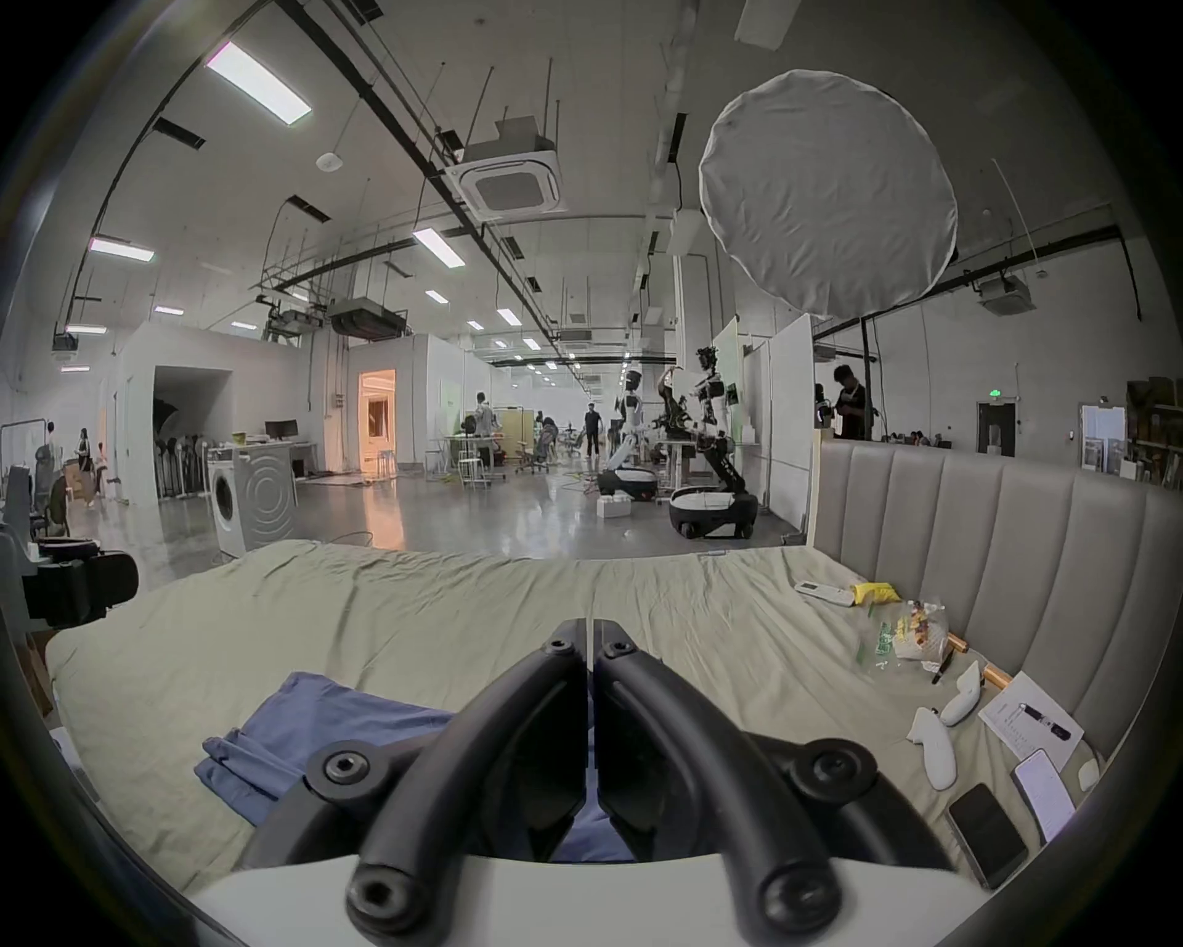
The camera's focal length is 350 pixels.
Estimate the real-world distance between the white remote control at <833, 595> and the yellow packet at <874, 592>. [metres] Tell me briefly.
0.098 m
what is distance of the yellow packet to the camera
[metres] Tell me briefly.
The camera is 0.575 m from the yellow packet.
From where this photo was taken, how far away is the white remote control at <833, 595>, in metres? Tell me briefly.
0.643 m, roughly.
